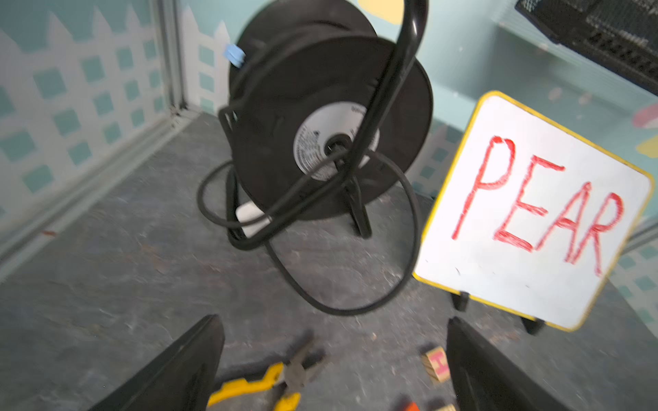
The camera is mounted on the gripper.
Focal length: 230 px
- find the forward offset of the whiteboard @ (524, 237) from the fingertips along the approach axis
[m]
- 0.235 m
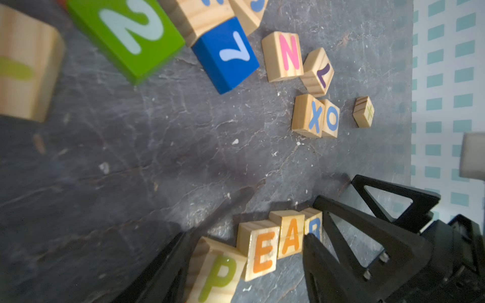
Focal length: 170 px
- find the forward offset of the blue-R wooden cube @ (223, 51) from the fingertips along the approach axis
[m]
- 0.044 m
